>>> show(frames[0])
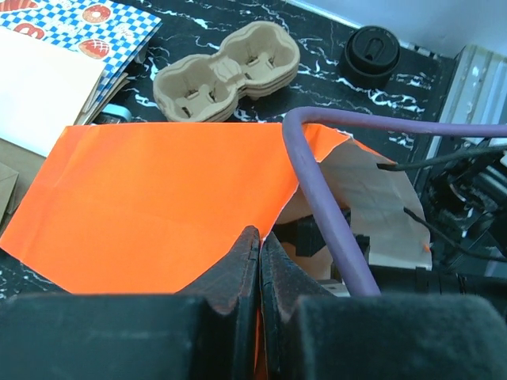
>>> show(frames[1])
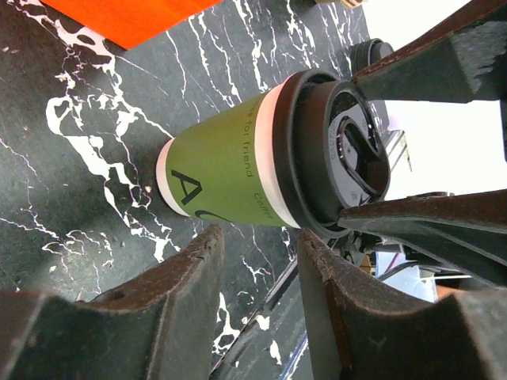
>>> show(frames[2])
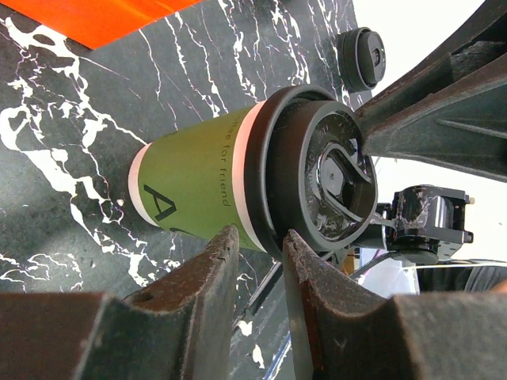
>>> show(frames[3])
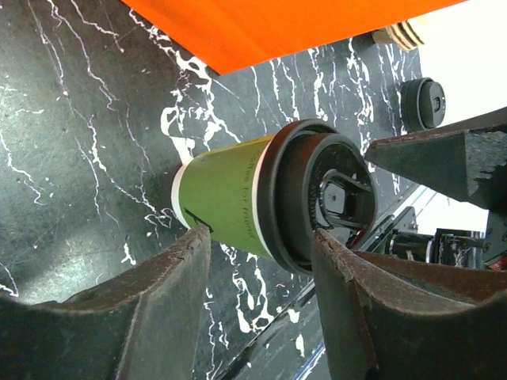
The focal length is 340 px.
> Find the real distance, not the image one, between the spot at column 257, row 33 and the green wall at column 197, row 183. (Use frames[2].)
approximately 220 mm
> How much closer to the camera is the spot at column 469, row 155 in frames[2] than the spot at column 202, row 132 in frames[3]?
100 mm
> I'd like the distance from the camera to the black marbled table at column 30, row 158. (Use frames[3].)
approximately 189 mm
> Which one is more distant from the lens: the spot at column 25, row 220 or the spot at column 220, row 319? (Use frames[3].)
the spot at column 220, row 319
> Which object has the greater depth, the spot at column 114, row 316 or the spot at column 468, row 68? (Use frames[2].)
the spot at column 468, row 68
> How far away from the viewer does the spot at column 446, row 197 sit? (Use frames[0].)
approximately 462 mm
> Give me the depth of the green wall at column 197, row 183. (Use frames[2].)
approximately 168 mm
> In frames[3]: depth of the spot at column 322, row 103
approximately 385 mm
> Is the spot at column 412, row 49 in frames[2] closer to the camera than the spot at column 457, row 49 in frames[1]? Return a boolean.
false
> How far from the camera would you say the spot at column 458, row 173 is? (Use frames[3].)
approximately 184 mm
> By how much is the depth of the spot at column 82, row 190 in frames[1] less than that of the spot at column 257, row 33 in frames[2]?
134 mm
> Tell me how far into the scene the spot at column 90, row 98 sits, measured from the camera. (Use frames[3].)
approximately 211 mm
